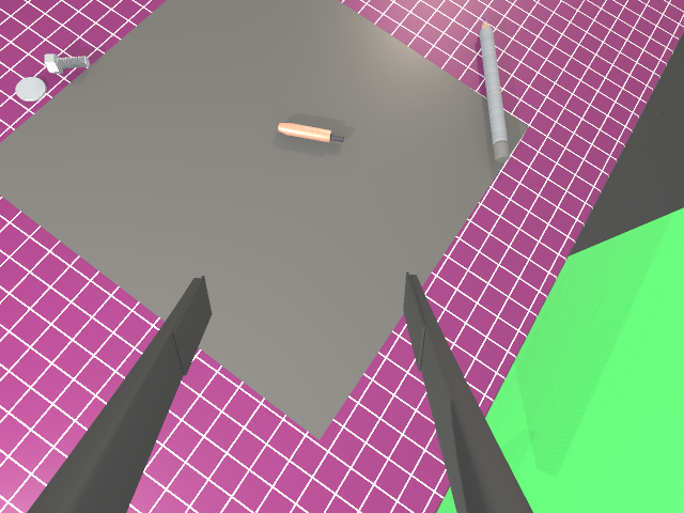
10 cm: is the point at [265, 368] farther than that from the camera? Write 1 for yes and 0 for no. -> 1
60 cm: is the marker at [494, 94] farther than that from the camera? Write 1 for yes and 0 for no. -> 0
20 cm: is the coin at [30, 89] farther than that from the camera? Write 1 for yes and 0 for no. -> 1
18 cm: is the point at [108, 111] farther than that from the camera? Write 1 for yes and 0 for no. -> 1
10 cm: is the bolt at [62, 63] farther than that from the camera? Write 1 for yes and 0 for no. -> 1
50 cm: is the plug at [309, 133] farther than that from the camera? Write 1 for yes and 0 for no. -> 0
